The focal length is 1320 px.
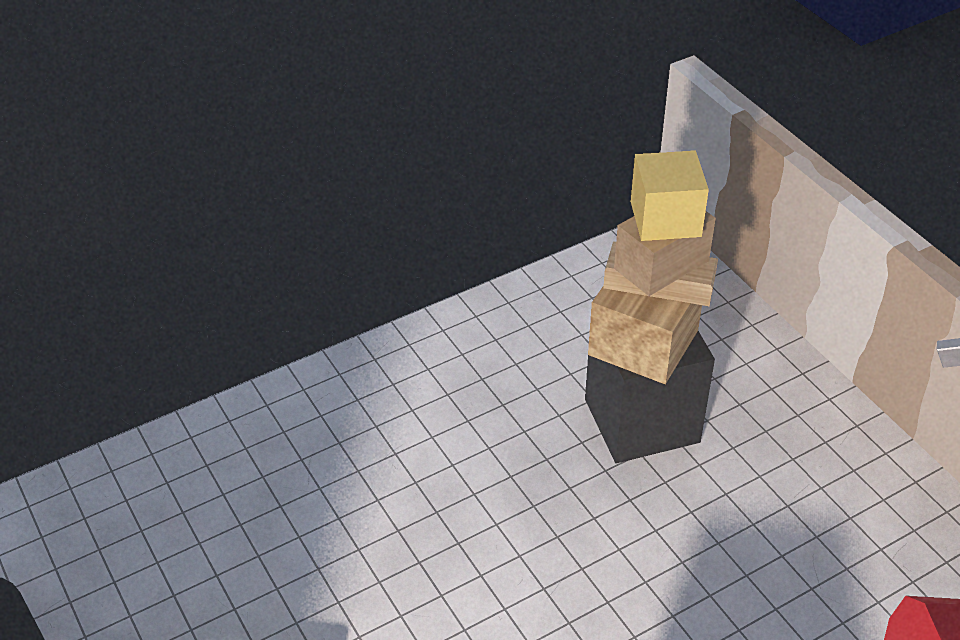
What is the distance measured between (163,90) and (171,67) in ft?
0.254

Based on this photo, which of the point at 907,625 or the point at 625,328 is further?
the point at 625,328

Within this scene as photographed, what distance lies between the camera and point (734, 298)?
90.6 cm

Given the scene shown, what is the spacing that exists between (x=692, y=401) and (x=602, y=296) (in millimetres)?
96

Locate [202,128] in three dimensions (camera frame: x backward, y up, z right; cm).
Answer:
(-246.1, 35.7, -51.7)

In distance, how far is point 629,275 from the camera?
721mm

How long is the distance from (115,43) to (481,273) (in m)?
1.007

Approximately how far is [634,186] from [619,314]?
73 millimetres

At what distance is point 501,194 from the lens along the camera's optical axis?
2.319 m

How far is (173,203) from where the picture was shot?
230.9 centimetres

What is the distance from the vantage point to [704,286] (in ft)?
2.366

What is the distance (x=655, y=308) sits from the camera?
731 mm

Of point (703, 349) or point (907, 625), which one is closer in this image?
point (907, 625)

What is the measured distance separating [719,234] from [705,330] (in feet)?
0.258

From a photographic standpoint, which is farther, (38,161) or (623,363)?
(38,161)

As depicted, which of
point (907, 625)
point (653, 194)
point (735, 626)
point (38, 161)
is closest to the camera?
point (907, 625)

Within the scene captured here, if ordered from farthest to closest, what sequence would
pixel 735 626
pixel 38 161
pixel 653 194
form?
pixel 38 161
pixel 735 626
pixel 653 194

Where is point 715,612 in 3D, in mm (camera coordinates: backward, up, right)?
(-731, -162, 130)

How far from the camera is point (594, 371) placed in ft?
2.646

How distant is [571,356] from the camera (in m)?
0.869

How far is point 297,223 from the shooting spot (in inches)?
89.32

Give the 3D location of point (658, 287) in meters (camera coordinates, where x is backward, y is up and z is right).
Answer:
(-0.716, 0.018, 0.097)

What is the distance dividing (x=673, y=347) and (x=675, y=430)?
0.275ft
